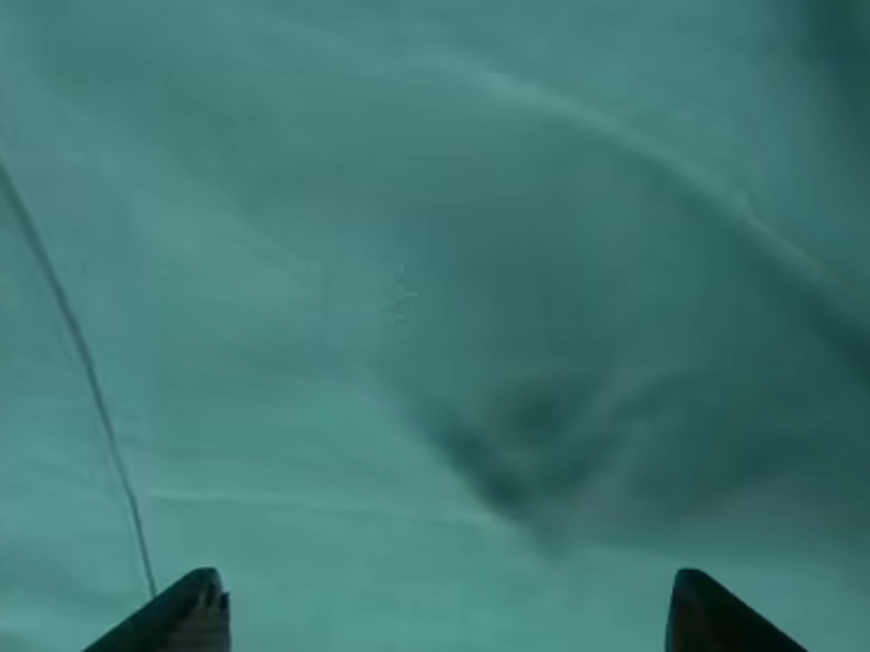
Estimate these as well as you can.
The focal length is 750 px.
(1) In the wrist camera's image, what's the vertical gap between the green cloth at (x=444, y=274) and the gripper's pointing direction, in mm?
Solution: 28 mm up.
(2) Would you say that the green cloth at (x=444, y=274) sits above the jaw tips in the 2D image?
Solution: Yes.
